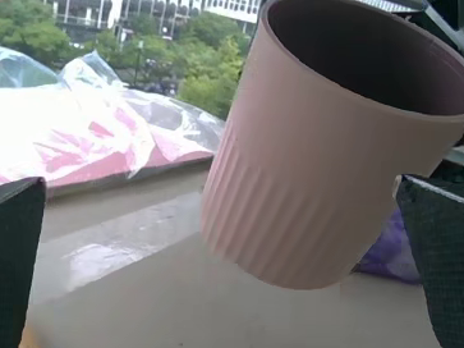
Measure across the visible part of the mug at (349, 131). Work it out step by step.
Physical size ≈ 12.1 cm
Edges: (301, 287), (387, 13)
Size in the image = sqrt((387 - 301)^2 + (287 - 13)^2) = 287 px
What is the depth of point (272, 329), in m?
0.324
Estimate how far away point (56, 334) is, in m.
0.282
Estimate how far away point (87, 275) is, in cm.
34.4
